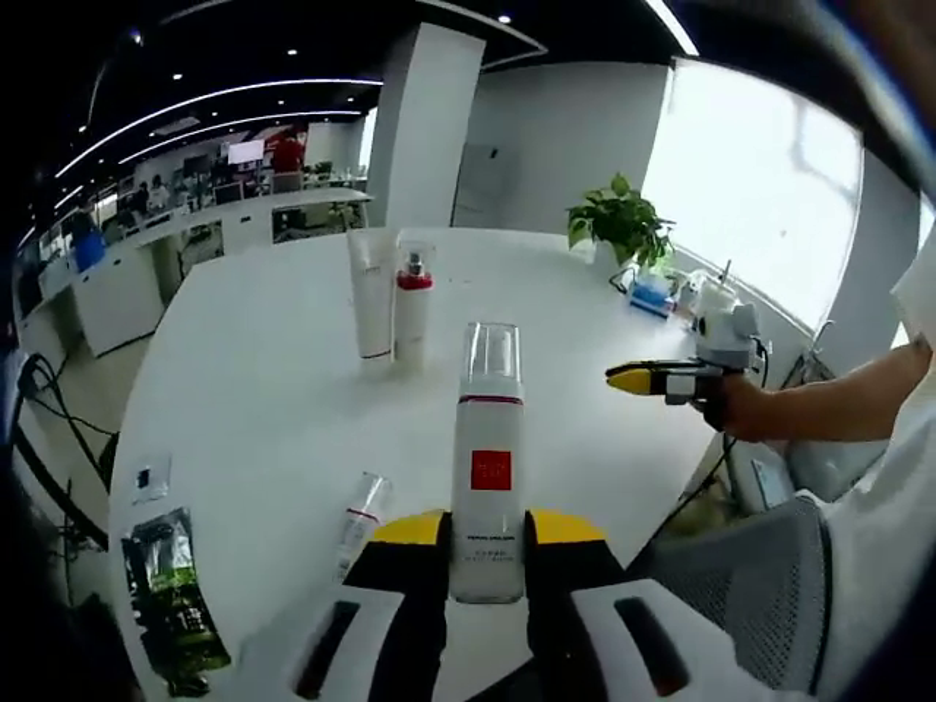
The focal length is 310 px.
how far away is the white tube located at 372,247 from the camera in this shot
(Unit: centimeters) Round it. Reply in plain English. In this image, the depth of the white tube located at 372,247 is roughly 29 centimeters.
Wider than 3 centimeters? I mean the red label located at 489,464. no
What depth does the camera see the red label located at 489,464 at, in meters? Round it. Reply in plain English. The red label located at 489,464 is at a depth of 0.11 meters.
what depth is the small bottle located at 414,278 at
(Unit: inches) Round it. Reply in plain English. From where the picture was taken, the small bottle located at 414,278 is about 13 inches away.
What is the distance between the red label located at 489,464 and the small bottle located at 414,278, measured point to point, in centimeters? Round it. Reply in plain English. Between the red label located at 489,464 and the small bottle located at 414,278, the distance is 27 centimeters.
